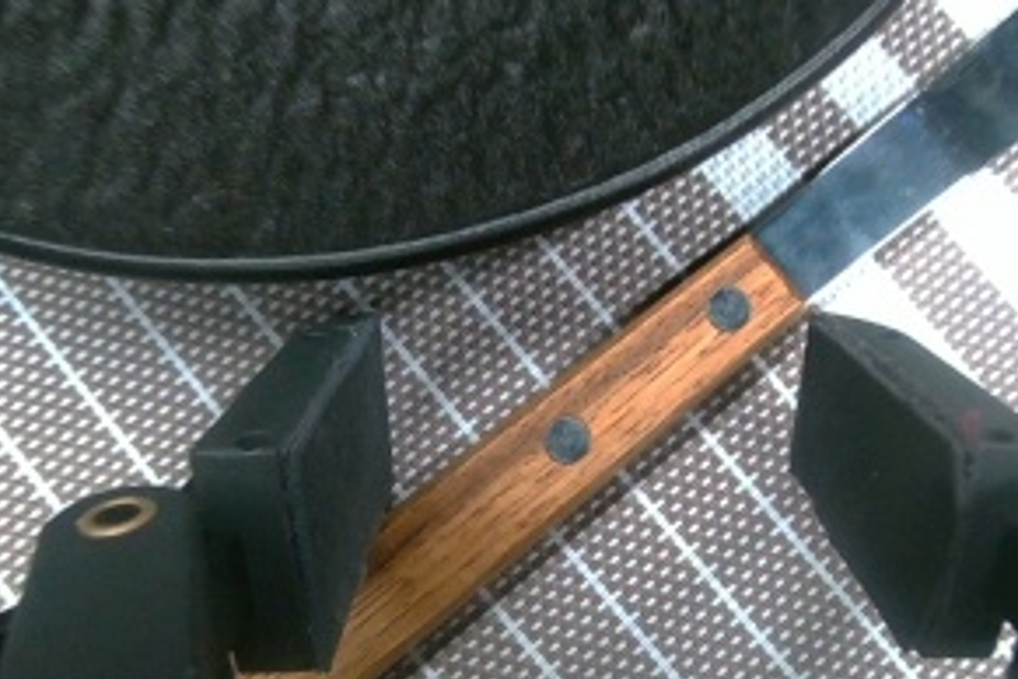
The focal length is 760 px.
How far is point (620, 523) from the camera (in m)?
0.133
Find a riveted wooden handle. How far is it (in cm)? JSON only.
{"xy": [481, 516], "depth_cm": 12.5}
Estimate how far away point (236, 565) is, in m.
0.076
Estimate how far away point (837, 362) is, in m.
0.100
